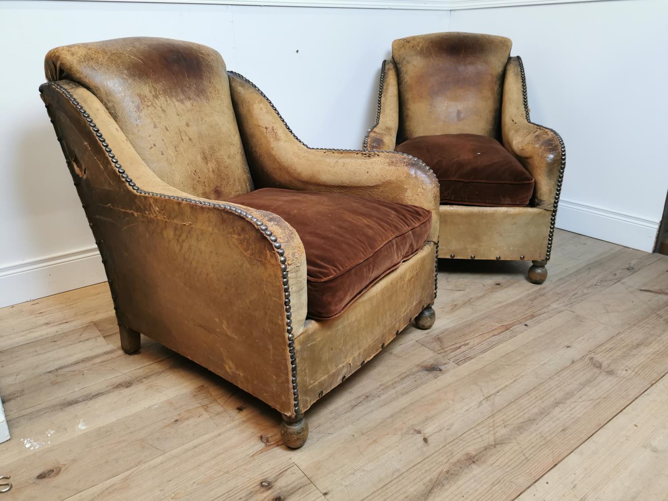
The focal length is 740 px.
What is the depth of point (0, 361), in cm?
189.4
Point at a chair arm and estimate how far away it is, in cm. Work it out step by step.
Position in the image: (188, 257)
Opposite edges: (41, 89), (295, 412)
Size in the image = √((295 − 41)² + (412 − 89)²) = 411 px
True size ≈ 88.8 cm
Distance from the camera = focal length × true size / size in the image = 740 × 88.8 / 411 = 159.9 cm
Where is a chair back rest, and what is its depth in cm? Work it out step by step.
Position in the image: (164, 107)
Opposite edges: (78, 43), (250, 180)
Size in the image = √((250 − 78)² + (180 − 43)²) = 220 px
True size ≈ 54.1 cm
Distance from the camera = focal length × true size / size in the image = 740 × 54.1 / 220 = 182.0 cm
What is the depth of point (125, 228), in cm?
167.8
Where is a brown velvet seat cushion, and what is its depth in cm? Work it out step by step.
Position in the image: (344, 240)
Opposite edges: (230, 200), (412, 254)
Size in the image = √((412 − 230)² + (254 − 200)²) = 190 px
True size ≈ 42.7 cm
Distance from the camera = focal length × true size / size in the image = 740 × 42.7 / 190 = 166.3 cm
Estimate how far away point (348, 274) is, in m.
1.537
